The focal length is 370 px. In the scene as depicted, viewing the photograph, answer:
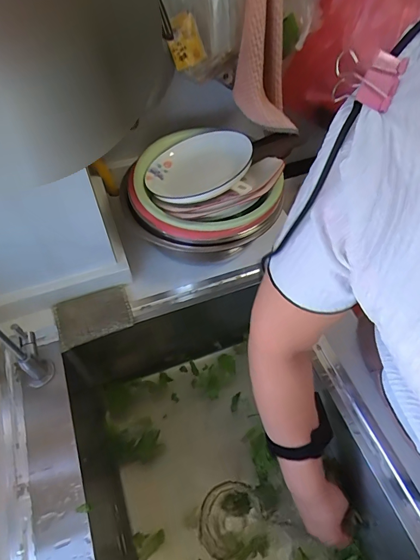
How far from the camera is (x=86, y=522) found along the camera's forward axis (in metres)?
0.45

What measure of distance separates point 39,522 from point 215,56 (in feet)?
2.17

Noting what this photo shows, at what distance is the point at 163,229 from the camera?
1.876 feet

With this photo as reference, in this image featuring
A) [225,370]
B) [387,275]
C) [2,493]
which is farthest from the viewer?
[225,370]

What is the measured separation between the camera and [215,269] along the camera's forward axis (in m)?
0.65

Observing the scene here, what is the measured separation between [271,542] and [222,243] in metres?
0.47

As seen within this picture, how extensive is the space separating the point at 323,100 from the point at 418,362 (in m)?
0.59

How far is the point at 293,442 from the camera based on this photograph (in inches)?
17.64

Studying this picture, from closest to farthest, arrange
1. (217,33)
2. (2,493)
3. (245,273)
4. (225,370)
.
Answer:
(2,493), (217,33), (245,273), (225,370)

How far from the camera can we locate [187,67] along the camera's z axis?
0.56 meters

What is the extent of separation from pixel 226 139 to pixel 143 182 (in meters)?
0.15

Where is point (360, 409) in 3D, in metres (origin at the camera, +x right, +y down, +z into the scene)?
(0.216, 0.185, 0.532)

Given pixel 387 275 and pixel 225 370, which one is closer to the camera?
pixel 387 275

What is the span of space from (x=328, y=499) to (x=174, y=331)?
40.5 centimetres

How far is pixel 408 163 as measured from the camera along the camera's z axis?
22.4 cm

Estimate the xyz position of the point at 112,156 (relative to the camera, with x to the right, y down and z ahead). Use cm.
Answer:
(-19.4, -24.5, 73.7)

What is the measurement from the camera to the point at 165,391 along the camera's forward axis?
0.72 metres

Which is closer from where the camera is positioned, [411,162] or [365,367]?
[411,162]

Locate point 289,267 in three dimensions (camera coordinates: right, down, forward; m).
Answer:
(0.072, -0.011, 0.338)

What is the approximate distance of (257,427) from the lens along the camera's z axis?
64.6 cm

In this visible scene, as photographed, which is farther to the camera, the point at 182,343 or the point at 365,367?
the point at 182,343

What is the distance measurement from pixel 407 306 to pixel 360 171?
0.10 meters

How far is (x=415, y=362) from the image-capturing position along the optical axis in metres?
0.28
